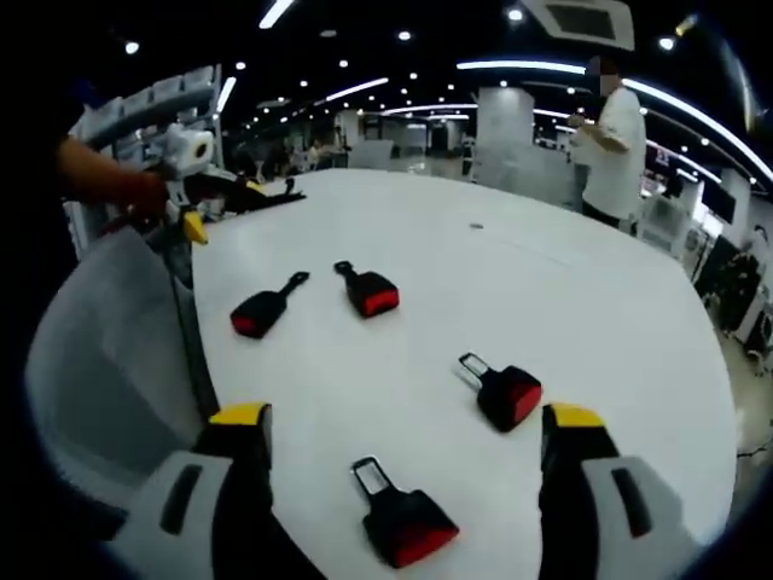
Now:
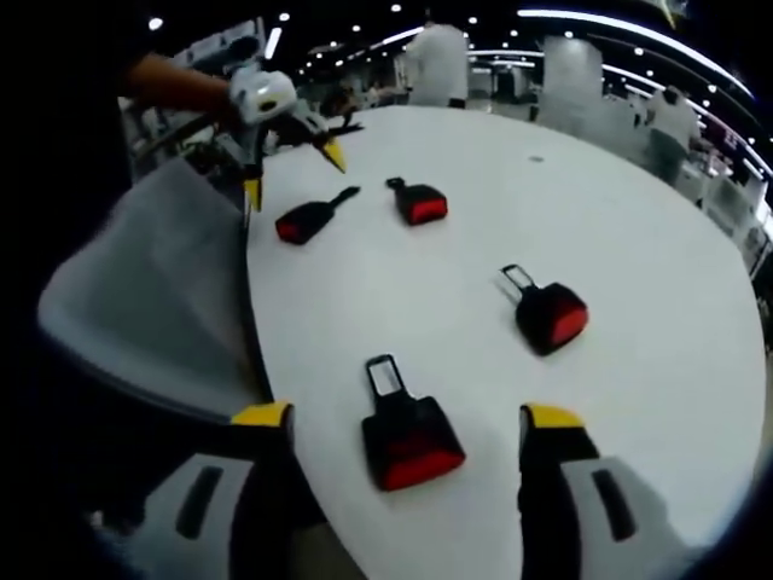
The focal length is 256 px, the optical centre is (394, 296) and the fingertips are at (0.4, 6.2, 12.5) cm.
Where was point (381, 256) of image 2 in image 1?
[340, 353]
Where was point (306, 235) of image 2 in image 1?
[262, 328]
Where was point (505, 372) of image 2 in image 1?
[475, 453]
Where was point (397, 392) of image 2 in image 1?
[386, 488]
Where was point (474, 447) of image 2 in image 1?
[463, 521]
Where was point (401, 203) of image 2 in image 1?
[353, 293]
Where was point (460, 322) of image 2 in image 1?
[428, 414]
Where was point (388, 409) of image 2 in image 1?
[381, 503]
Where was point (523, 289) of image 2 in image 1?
[481, 376]
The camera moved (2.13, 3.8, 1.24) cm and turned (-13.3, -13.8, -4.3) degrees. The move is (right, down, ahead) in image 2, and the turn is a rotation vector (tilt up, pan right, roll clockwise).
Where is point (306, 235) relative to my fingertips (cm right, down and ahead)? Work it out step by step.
Match in image 1: (262, 328)
Lens distortion: too large to triangulate
Depth ≈ 30.1 cm
Right of the camera ≈ -11.1 cm
Down from the camera ≈ -7.8 cm
Offset = (right, down, depth) - fingertips = (-11.1, -7.8, 30.1) - (0.4, 6.2, 12.5) = (-11.5, -14.0, 17.6) cm
Is that point where the fingertips would close? no
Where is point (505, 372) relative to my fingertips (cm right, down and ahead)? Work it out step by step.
Match in image 1: (475, 453)
Lens distortion: too large to triangulate
Depth ≈ 16.7 cm
Right of the camera ≈ 8.0 cm
Down from the camera ≈ 5.5 cm
Offset = (right, down, depth) - fingertips = (8.0, 5.5, 16.7) - (0.4, 6.2, 12.5) = (7.6, -0.7, 4.2) cm
Is that point where the fingertips would close? no
